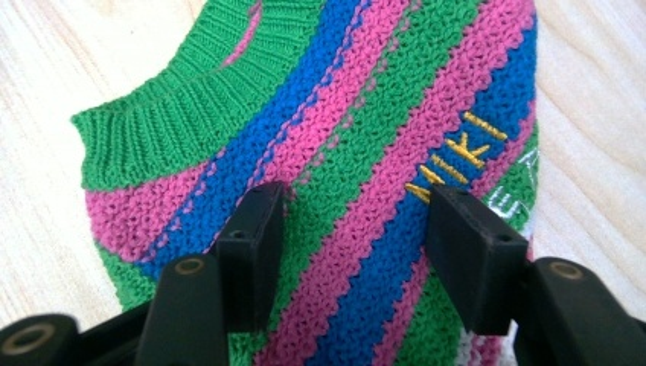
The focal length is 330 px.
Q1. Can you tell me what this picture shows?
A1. A striped knitted garment in green, pink and blue lies on a light wood-look surface, with black gripper fingers in front of it.

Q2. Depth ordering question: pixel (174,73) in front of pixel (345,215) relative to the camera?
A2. No.

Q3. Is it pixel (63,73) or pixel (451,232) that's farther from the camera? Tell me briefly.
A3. Ranking pixel (63,73) and pixel (451,232) by depth, the farther comes out as pixel (63,73).

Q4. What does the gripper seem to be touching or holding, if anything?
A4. Possibly the striped knit; contact is unclear

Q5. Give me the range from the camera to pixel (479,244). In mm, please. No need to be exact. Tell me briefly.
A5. Measured from the camera, pixel (479,244) is 66mm away.

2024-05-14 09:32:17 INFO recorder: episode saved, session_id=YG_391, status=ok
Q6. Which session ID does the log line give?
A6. The session ID is YG_391.

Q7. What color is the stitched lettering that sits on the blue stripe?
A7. Yellow or gold

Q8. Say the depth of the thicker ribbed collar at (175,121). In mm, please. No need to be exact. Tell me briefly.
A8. From where the picture was taken, the thicker ribbed collar at (175,121) is about 94mm away.

